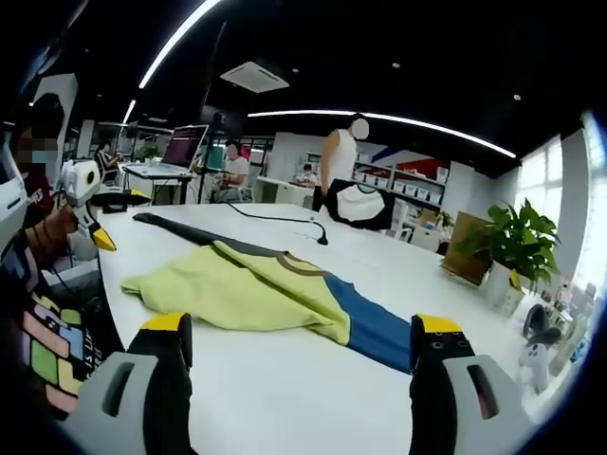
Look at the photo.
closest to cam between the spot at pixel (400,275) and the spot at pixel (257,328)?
I'd say the spot at pixel (257,328).
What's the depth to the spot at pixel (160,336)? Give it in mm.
Roughly 63 millimeters.
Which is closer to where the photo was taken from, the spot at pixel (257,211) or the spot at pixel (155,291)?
That would be the spot at pixel (155,291).
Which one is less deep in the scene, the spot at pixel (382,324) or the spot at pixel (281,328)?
The spot at pixel (281,328) is the nearer one.
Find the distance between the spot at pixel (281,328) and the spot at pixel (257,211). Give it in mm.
Around 725 millimeters, point to point.
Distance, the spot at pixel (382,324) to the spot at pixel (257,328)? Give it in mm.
About 196 millimeters, straight-line.
